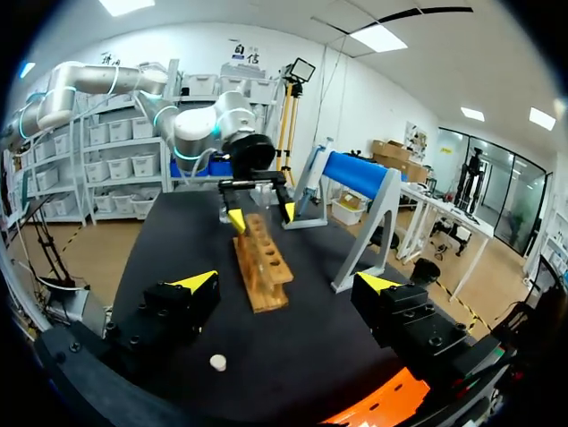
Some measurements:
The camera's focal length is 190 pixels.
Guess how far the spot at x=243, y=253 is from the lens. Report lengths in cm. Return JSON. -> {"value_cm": 41.1}
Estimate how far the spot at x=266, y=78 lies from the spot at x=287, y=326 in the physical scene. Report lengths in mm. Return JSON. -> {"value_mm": 2651}
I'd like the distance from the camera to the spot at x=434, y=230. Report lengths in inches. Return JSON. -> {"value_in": 94.6}
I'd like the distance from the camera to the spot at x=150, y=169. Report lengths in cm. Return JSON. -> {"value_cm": 160.8}
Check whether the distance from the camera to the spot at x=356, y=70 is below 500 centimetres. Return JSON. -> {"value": true}
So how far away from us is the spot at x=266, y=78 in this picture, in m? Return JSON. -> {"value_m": 2.030}
